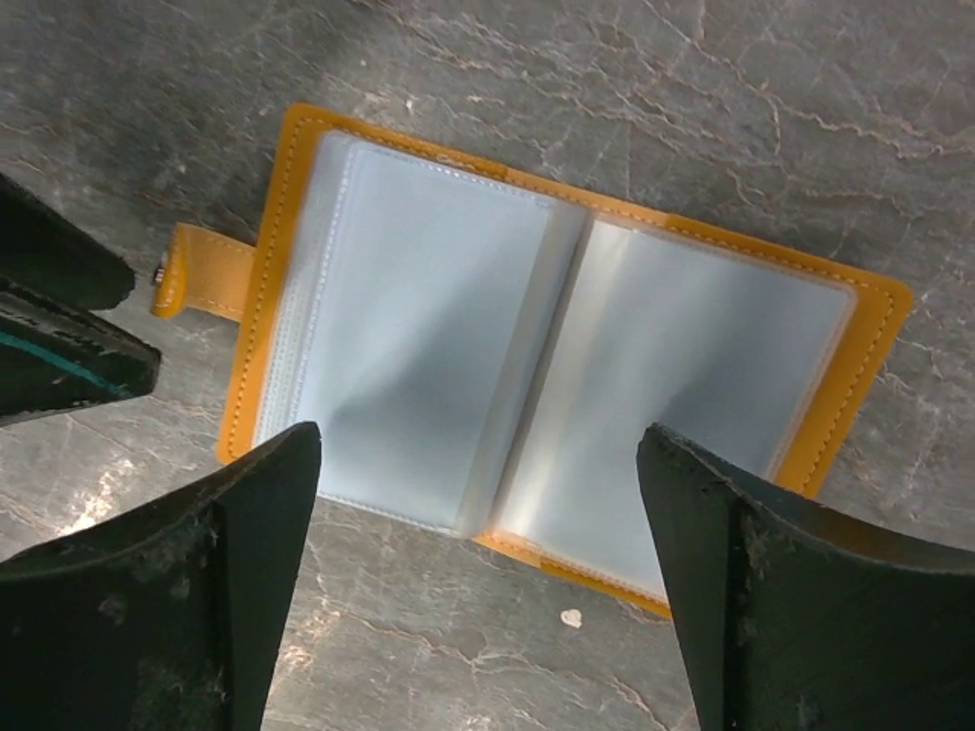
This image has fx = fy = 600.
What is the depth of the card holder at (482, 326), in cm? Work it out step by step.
Physical size ≈ 18.6 cm
Edges: (176, 239), (828, 464)
Size in the image = sqrt((828 - 176)^2 + (464 - 239)^2) = 690 px
Distance = focal length * physical size / size in the image = 600 * 18.6 / 690 = 16.2 cm
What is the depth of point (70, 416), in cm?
17.9
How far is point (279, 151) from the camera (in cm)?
15.4
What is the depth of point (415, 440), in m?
0.159
